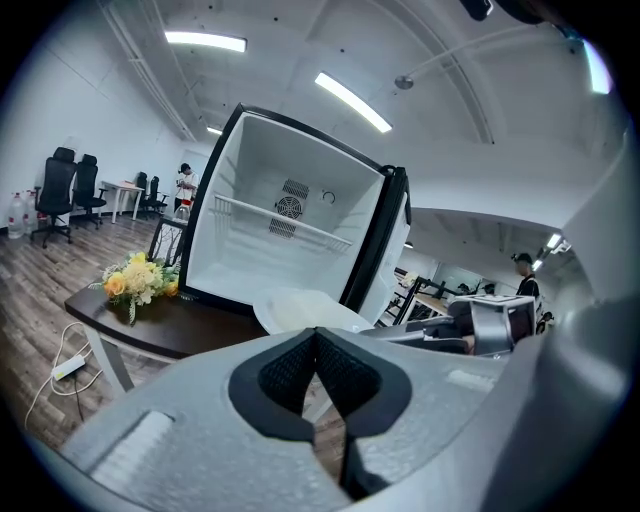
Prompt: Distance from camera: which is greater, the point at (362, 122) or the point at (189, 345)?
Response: point at (362, 122)

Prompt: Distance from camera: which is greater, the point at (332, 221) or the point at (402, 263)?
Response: point at (402, 263)

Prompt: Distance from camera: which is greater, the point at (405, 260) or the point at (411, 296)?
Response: point at (405, 260)

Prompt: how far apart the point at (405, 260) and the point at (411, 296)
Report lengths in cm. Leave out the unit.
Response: 391

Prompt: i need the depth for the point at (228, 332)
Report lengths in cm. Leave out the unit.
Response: 27

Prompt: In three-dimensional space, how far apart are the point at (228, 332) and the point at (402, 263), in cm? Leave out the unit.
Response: 631

